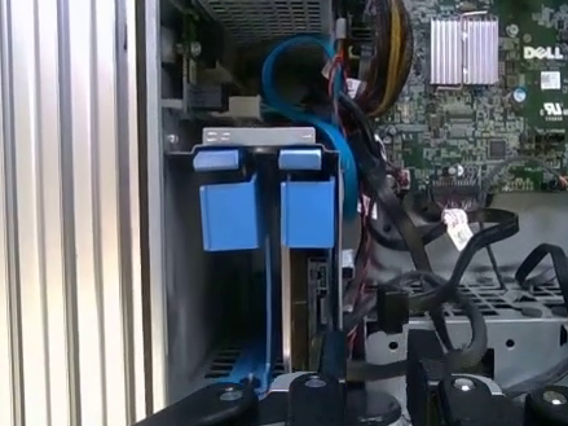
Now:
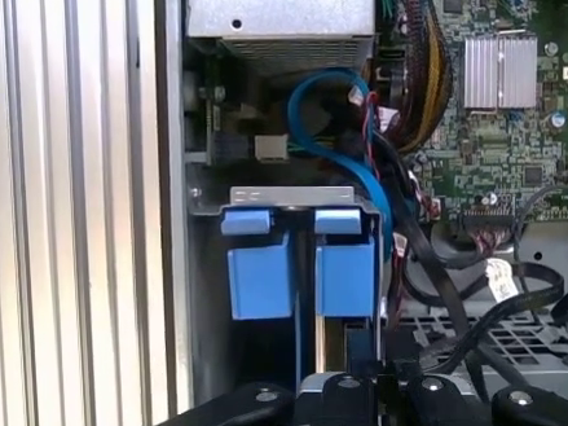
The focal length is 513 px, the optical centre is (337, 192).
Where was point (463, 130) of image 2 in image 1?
[431, 105]
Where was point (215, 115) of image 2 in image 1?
[191, 68]
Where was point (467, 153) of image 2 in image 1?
[435, 127]
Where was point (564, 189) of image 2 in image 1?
[527, 161]
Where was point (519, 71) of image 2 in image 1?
[482, 50]
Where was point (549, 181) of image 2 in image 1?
[512, 154]
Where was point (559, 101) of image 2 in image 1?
[521, 79]
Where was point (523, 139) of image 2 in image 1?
[487, 114]
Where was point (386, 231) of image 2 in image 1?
[349, 178]
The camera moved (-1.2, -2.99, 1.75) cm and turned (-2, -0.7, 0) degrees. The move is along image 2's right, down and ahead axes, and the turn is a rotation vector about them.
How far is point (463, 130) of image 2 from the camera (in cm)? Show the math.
In image 1: (431, 105)
Lens distortion: small
With the camera's turn undone = (431, 105) rotated by (2, 0.7, 0) degrees = (438, 86)
Shift in y = 86 − 130 = -44 px
Pixels from centre = 86 − 192 = -106 px
Depth = (focal length × move down − pixels from centre × move ahead) / shift = (513 × (-2.99) − (-106) × 1.75) / (-44) = (-1533.87 − (-185.5)) / (-44) = -1348.37 / (-44) = 30.6 cm
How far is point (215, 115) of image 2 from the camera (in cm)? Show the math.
In image 1: (191, 68)
Lens distortion: small
With the camera's turn undone = (191, 68) rotated by (2, 0.7, 0) degrees = (196, 49)
Shift in y = 49 − 115 = -66 px
Pixels from centre = 49 − 192 = -143 px
Depth = (focal length × move down − pixels from centre × move ahead) / shift = (513 × (-2.99) − (-143) × 1.75) / (-66) = (-1533.87 − (-250.25)) / (-66) = -1283.62 / (-66) = 19.4 cm
